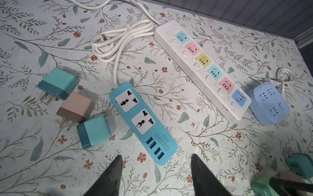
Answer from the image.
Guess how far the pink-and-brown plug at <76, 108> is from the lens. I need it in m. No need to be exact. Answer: 0.19 m
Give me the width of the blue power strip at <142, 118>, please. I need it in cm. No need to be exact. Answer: 5 cm
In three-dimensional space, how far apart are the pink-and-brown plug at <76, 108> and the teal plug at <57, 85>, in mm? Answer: 55 mm
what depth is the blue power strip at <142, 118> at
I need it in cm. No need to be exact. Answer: 21 cm
